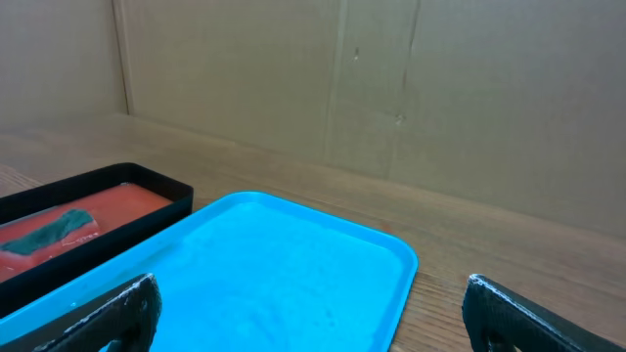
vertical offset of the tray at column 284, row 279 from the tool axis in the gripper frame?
182 mm down
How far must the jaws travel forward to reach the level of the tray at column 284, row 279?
roughly 202 mm
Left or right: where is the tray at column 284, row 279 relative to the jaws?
left
